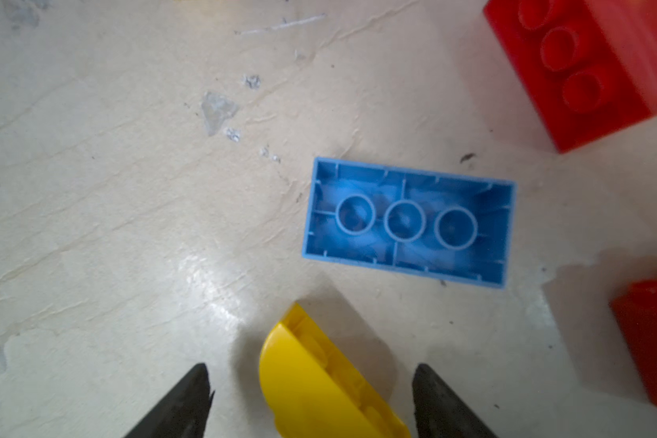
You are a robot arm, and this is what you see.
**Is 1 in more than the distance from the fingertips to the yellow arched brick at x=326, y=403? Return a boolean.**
true

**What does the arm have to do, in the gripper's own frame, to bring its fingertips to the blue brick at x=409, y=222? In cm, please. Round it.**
right by 3 cm, up by 5 cm, forward by 3 cm

